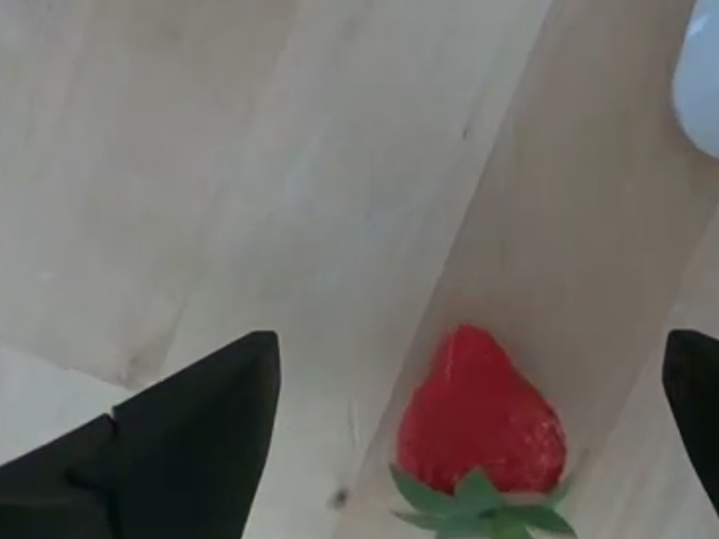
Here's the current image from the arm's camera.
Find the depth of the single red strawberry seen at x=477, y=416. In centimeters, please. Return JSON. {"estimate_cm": 11}
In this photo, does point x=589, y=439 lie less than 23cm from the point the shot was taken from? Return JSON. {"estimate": true}
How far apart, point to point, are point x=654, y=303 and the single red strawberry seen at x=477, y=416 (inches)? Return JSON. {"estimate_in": 2}
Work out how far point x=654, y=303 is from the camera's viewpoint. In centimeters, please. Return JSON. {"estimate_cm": 13}
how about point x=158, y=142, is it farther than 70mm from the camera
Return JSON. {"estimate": true}
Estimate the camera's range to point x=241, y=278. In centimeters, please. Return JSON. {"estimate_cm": 14}
